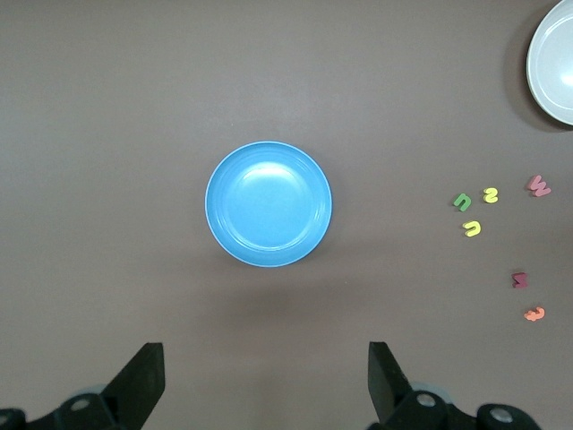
Give the horizontal offset in the image from the fingertips to the blue plate located at (267, 197). I need it in centimeters. Format: JSON Count left as positive.
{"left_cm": 2.6}
What forward advance puts the fingertips level with the blue plate located at (267, 197) in centimeters? Format: JSON
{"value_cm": 39.9}
wrist view, how much up or down to line the jaws with the blue plate located at (267, 197) in centimeters? Format: JSON Use signs: + is down.
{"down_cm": -6.2}
